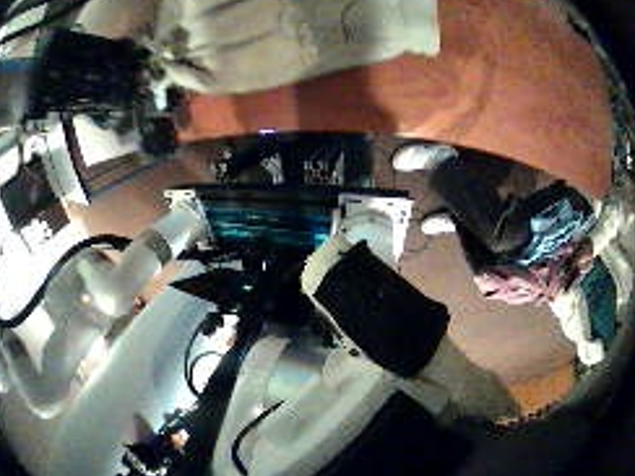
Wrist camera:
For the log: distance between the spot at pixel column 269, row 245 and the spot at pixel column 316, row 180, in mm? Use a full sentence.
Measured in 3D, the distance from the spot at pixel column 269, row 245 to the spot at pixel column 316, row 180 is 192 mm.
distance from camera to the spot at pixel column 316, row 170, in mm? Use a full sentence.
Measured from the camera, the spot at pixel column 316, row 170 is 378 mm away.
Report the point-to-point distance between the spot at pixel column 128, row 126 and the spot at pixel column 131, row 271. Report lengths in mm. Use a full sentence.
Between the spot at pixel column 128, row 126 and the spot at pixel column 131, row 271, the distance is 282 mm.
